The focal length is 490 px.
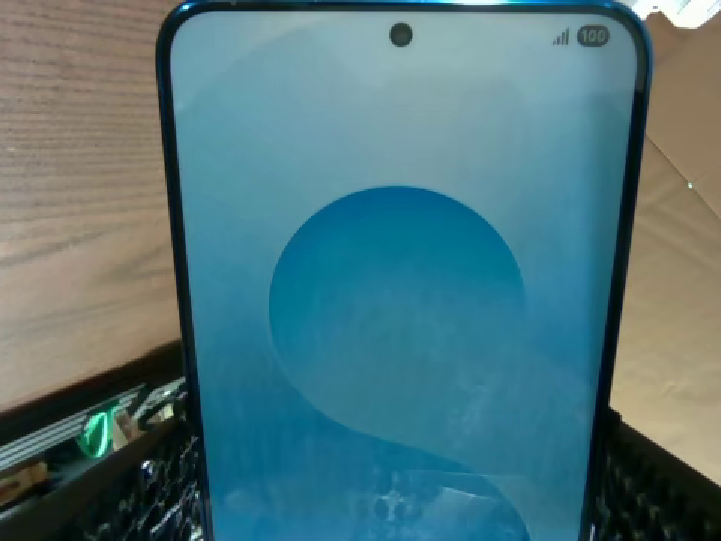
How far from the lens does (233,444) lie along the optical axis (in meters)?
0.088

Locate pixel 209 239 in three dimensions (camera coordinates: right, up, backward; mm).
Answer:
(-24, 5, -79)

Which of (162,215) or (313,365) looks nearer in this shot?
(313,365)

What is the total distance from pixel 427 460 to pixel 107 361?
1.180ft

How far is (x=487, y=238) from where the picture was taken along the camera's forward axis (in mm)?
76

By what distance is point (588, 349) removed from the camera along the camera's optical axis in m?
0.078

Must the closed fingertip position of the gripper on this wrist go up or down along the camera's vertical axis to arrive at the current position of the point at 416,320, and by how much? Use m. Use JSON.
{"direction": "up", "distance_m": 0.025}

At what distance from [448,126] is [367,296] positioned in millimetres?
29

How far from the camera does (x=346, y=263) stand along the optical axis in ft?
0.259

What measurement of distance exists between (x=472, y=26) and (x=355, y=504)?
8.2cm

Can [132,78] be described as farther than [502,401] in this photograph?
Yes

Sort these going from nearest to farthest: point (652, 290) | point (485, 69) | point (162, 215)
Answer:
point (485, 69), point (162, 215), point (652, 290)

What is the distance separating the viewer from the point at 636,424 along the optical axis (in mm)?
779

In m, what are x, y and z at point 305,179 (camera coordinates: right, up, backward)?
(-0.008, 0.014, -0.077)

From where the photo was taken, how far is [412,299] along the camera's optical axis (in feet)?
0.260

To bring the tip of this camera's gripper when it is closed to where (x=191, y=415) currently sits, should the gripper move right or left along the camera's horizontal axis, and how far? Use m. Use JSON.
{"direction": "left", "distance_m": 0.036}

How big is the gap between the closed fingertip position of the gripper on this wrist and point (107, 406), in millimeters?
333

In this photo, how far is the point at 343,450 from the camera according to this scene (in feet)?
0.285

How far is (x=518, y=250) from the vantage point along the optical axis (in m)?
0.076

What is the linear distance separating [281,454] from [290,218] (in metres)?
0.042

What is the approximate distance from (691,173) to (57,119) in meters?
0.767

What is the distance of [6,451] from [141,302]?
120mm

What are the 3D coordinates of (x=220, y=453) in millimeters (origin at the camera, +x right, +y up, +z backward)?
(-25, -33, -89)

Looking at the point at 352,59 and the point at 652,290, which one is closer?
the point at 352,59

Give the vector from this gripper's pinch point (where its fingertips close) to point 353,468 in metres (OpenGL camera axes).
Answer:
(-0.008, -0.002, 0.008)

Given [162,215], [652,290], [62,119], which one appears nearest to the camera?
[62,119]

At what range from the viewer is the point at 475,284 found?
78mm
